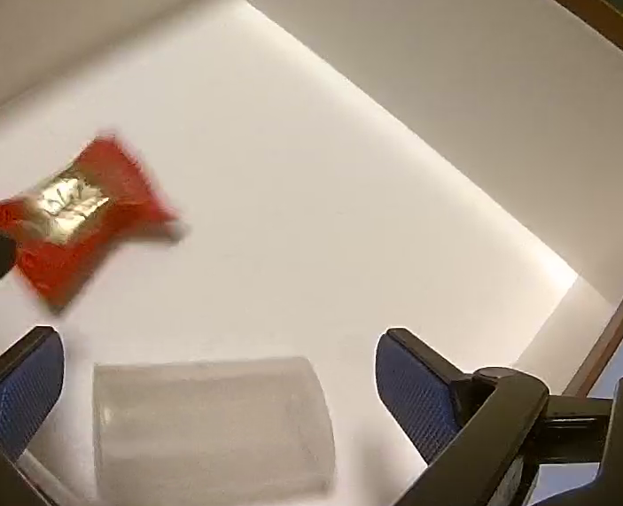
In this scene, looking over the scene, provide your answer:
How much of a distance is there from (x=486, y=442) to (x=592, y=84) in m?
0.182

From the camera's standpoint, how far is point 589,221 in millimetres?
260

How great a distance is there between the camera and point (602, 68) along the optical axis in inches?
8.44

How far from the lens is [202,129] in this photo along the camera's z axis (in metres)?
0.289

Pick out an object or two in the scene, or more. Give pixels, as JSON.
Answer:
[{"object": "clear cup", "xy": [214, 432]}]

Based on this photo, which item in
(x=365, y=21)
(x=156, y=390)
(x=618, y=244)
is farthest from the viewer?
(x=365, y=21)

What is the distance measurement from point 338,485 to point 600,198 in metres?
0.148

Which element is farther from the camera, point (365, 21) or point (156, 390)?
point (365, 21)

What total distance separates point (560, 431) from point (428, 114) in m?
0.220

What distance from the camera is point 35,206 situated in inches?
9.00

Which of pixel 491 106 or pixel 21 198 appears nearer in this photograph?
pixel 21 198

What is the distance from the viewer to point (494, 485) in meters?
0.071

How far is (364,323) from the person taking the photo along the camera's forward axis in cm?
25.7

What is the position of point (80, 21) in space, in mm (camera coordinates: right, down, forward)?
(-105, -105, 277)

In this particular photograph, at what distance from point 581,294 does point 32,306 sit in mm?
224

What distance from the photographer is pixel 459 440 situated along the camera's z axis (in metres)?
0.081

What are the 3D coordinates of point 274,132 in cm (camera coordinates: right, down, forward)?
(-1.6, -5.4, 29.5)

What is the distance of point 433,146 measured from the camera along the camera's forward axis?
301 millimetres
